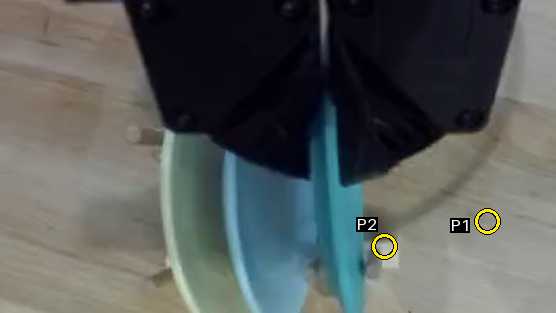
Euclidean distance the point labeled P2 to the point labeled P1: 5.9 centimeters
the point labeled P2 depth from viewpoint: 29.1 centimeters
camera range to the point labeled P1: 29.8 centimeters
